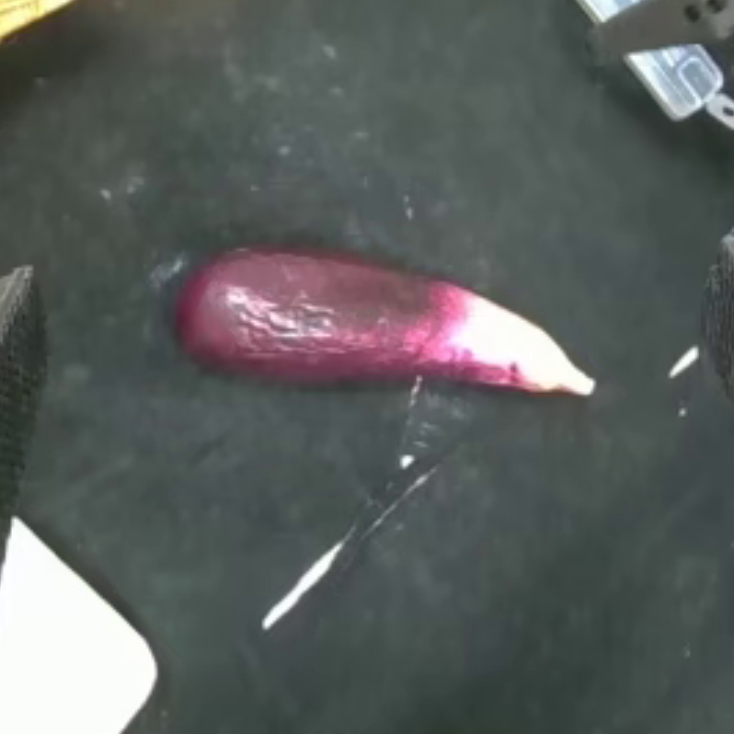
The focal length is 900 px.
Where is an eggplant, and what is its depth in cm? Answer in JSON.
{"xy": [285, 315], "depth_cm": 29.5}
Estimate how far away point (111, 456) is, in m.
0.295
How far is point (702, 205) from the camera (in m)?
0.430
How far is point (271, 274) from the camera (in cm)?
29.7
